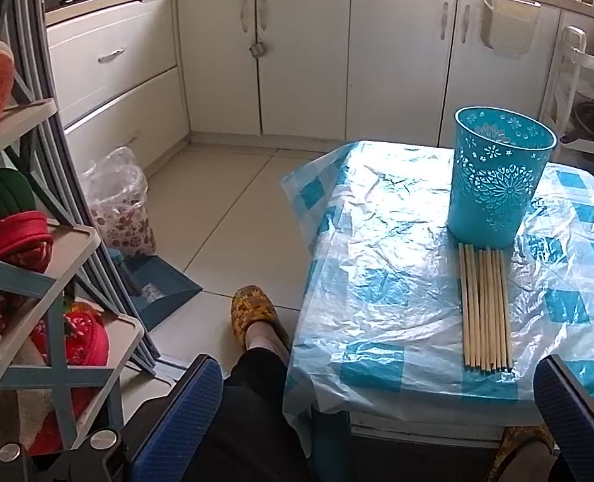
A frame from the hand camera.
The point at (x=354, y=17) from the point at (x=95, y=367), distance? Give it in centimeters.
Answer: About 130.5 cm, straight-line.
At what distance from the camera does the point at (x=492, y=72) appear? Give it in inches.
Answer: Around 45.4 in.
